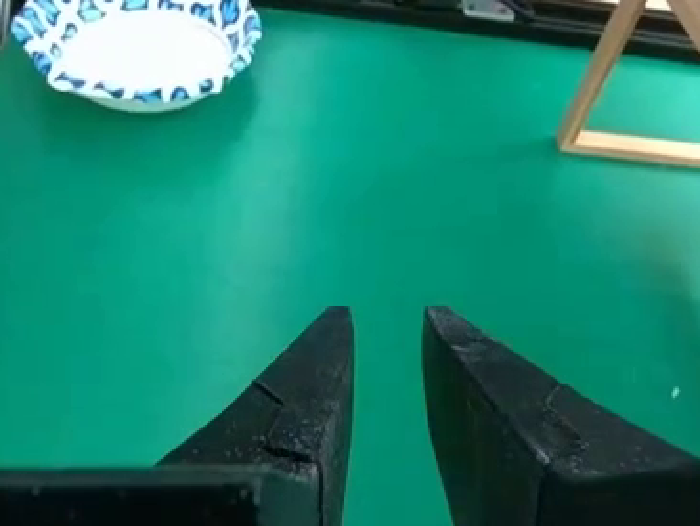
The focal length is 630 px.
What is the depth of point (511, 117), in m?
0.531
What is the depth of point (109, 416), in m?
0.311
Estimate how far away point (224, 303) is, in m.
0.366
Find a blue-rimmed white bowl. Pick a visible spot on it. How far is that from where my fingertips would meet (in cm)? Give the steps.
Where the fingertips would meet: pixel (405, 345), depth: about 10.9 cm
Blue-rimmed white bowl: pixel (138, 35), depth: about 53.1 cm
Forward = object depth - fingertip depth = 53.1 - 10.9 = 42.2 cm
Right of the fingertips: about -18.6 cm
Down from the fingertips: about -19.2 cm
Straight-line distance = sqrt(forward^2 + right^2 + down^2) = sqrt(42.2^2 + (-18.6)^2 + (-19.2)^2) = 50.0 cm
